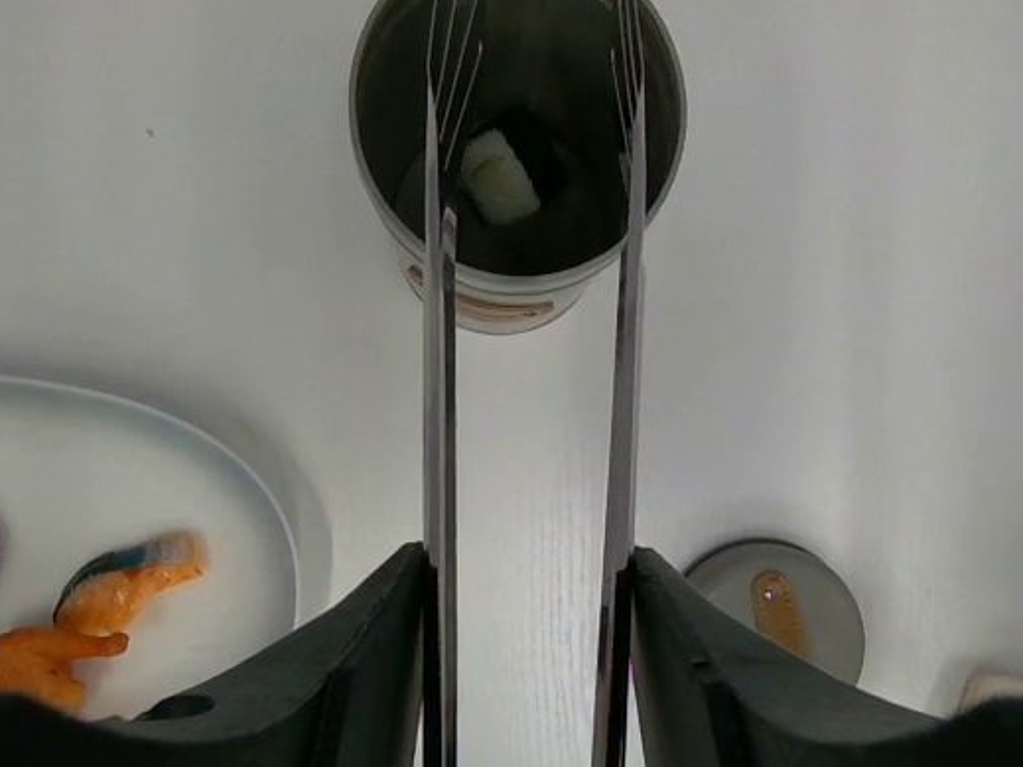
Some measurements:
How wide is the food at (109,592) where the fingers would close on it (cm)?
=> 3.2 centimeters
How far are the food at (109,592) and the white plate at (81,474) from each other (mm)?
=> 58 millimeters
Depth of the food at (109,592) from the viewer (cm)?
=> 35.9 centimeters
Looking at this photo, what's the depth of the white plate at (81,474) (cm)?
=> 36.2 centimeters
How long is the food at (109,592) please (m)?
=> 0.073 meters
